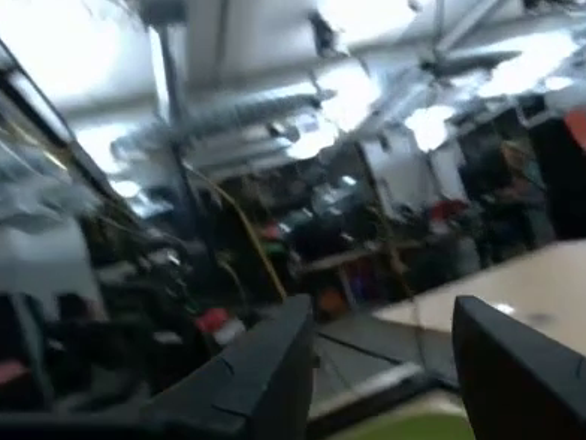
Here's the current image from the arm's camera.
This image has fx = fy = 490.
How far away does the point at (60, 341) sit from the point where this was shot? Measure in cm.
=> 59.3
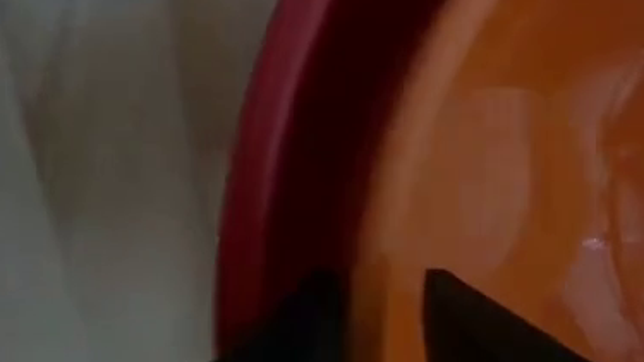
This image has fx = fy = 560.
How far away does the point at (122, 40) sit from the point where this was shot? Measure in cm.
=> 17.1
